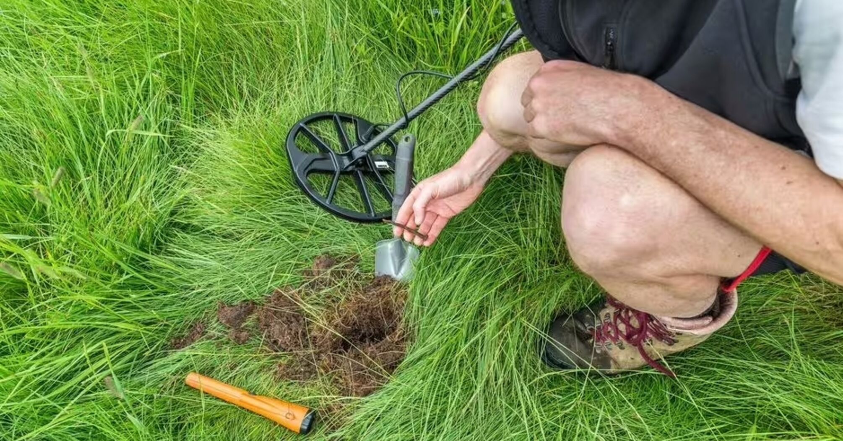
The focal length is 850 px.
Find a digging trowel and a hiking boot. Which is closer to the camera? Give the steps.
Digging trowel: pixel (398, 248), depth ≈ 163.3 cm
Hiking boot: pixel (628, 336), depth ≈ 145.0 cm
Compare the depths: 145.0 < 163.3
Closer: hiking boot
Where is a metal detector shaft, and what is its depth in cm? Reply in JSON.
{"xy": [440, 93], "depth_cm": 156.8}
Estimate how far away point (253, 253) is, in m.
1.687
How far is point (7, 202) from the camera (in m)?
1.640
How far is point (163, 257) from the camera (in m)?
1.684
